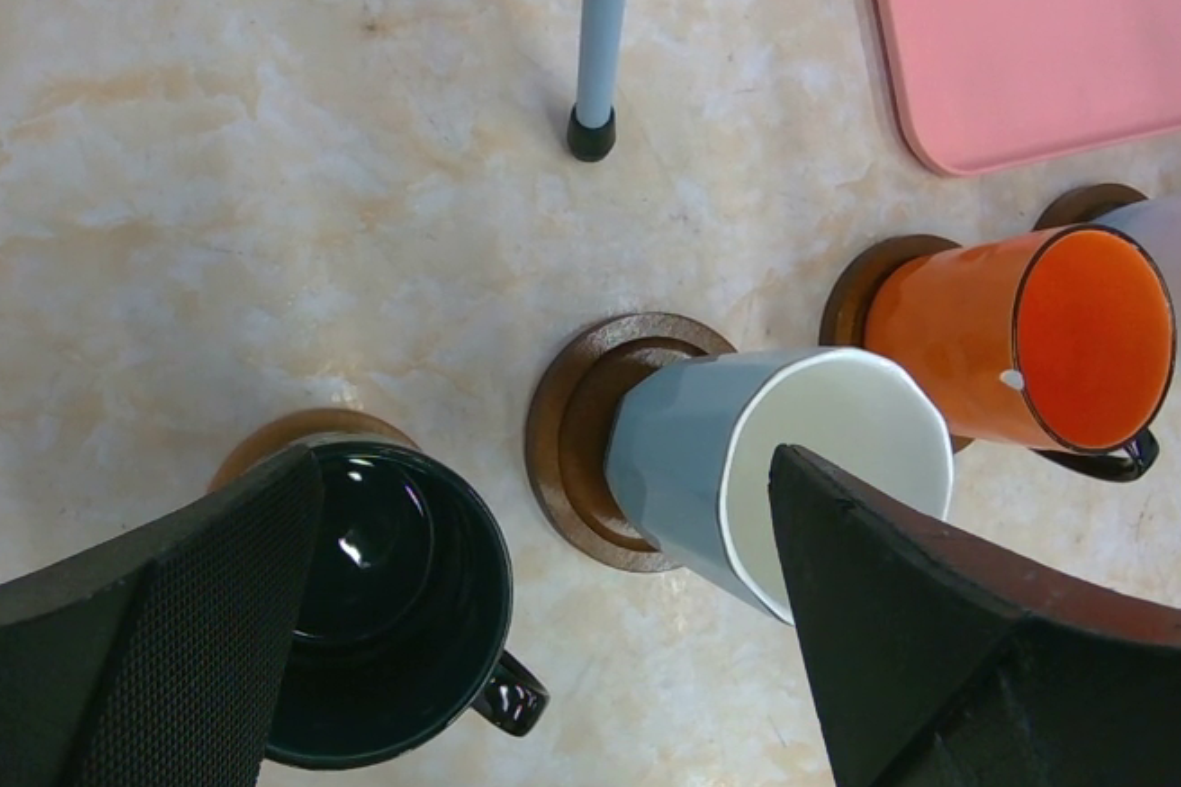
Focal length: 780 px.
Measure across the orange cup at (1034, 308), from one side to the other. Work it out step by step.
Actual size ≈ 8.5 cm
Edge pixels: (994, 440), (1059, 228)
Size in pixels = √((1059 − 994)² + (440 − 228)²) = 222 px
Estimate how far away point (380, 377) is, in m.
0.30
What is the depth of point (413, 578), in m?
0.29
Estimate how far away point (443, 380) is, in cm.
30.8
